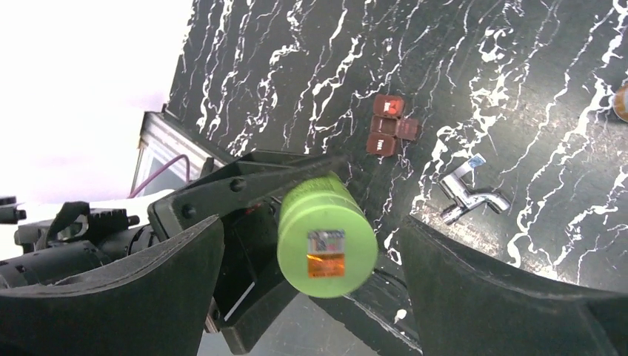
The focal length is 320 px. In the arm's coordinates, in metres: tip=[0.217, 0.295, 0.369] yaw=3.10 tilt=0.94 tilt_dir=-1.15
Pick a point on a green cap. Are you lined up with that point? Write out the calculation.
Green cap: at (326, 235)
Where the gripper would land, going straight down: (315, 220)
Offset right in the image ~ 0.003 m
Offset up in the image ~ -0.008 m
Image right, in the arm's axes = (cos(yaw), sin(yaw)) = (cos(3.10), sin(3.10)) = (-0.999, 0.042)
Image up, in the arm's axes = (-sin(yaw), cos(yaw)) = (-0.042, -0.999)
Move = offset right * image right + offset up * image up = 0.003 * (-0.999, 0.042) + (-0.008) * (-0.042, -0.999) = (-0.003, 0.008) m
Target = tip + move = (0.217, 0.295) + (-0.003, 0.008) = (0.214, 0.303) m
Length of the move = sqrt((-0.003)**2 + 0.008**2) = 0.009 m
Lined up (within 0.02 m)? 0.009 < 0.02, so yes
